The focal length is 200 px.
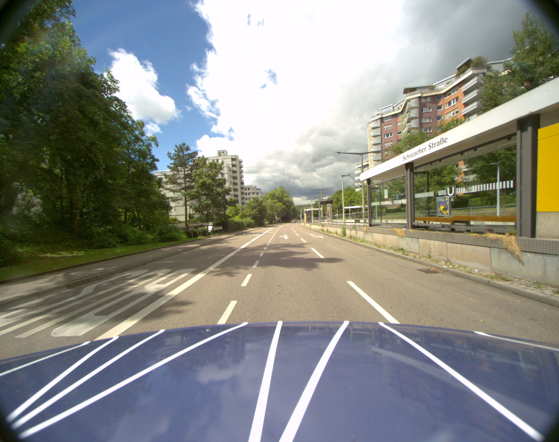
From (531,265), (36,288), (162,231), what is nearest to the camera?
(531,265)

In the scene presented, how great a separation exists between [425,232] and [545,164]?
3955 millimetres

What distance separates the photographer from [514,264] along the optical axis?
4.09 meters

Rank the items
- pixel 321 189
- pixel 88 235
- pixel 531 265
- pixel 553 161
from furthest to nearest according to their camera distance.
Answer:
1. pixel 321 189
2. pixel 88 235
3. pixel 531 265
4. pixel 553 161

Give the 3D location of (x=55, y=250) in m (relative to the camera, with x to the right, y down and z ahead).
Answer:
(-12.46, 1.52, 10.87)

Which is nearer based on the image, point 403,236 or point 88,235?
point 403,236

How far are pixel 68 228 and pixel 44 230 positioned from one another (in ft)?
5.41

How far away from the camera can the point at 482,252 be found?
4764 mm

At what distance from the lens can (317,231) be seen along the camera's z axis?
25.3 m

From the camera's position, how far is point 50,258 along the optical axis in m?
9.75

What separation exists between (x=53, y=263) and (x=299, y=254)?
10.4 meters

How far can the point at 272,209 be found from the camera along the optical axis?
71.7 meters

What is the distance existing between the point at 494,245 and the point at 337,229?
43.0 ft

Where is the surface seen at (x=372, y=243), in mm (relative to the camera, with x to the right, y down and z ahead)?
(4991, 1094, 10706)

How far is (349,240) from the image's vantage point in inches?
534

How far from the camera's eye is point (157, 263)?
850cm

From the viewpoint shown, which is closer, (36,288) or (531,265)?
(531,265)

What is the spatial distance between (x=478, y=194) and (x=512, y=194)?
749 millimetres

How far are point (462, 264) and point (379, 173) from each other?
5.37 meters

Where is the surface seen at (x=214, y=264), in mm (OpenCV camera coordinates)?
(-2709, 1677, 8078)

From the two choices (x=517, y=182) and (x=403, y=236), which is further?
(x=403, y=236)

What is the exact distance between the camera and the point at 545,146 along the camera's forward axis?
3548 mm

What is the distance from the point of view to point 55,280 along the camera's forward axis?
596cm
